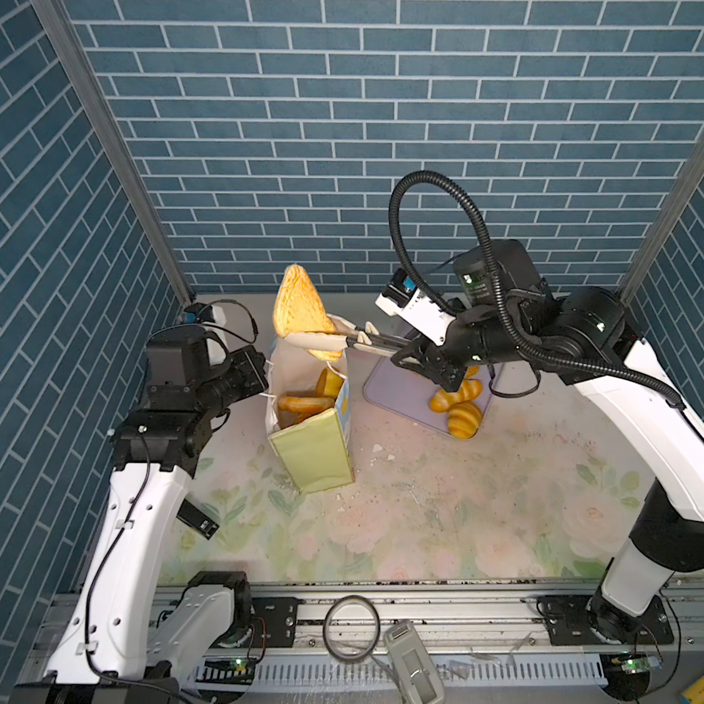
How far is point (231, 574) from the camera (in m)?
0.68
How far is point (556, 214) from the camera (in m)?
1.08
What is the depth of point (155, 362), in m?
0.51
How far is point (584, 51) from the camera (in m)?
0.82
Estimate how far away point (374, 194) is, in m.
1.05
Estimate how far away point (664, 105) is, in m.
0.90
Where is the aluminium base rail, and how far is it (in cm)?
(473, 636), 73.9 cm
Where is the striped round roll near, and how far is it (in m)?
(464, 418), 0.951 m
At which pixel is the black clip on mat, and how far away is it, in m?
(189, 514), 0.841 m
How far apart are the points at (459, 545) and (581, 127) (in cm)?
85.3
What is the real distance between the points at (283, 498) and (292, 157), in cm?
70.2
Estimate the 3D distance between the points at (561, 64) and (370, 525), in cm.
92.2
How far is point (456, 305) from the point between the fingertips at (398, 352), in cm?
10.9
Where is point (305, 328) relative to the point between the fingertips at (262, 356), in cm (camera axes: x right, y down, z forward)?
8.6, -4.4, -9.2
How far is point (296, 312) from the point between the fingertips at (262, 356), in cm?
14.3
